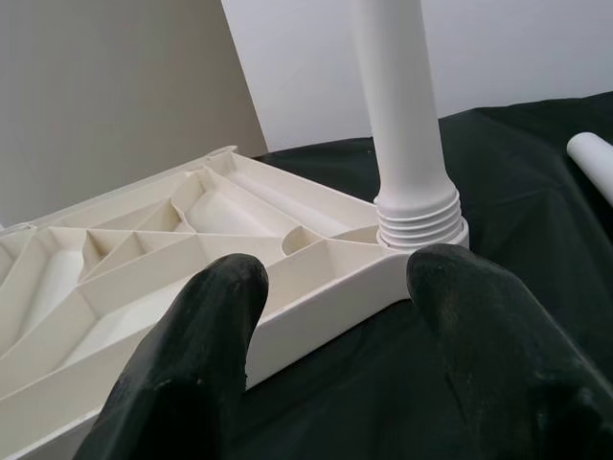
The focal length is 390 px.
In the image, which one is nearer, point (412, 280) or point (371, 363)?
point (412, 280)

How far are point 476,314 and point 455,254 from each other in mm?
21

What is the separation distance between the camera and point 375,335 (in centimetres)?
19.5

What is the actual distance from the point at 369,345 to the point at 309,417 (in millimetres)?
45

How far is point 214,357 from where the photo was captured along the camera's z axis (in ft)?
0.209

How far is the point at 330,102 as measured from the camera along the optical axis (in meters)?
0.561

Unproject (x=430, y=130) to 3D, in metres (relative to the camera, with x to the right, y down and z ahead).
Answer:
(0.063, -0.048, 0.194)

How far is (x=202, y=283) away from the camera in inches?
3.04

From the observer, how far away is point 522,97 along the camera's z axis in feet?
1.440

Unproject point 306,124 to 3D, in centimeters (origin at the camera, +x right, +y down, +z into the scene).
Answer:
(-0.1, -15.5, 58.8)

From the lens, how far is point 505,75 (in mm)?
444

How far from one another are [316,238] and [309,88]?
38.7 centimetres

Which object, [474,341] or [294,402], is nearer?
[474,341]

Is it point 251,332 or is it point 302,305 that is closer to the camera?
point 251,332

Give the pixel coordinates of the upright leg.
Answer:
[401, 125]

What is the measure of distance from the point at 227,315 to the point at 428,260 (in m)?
0.049

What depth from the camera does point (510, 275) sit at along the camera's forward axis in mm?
75

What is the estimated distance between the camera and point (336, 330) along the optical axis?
193 mm
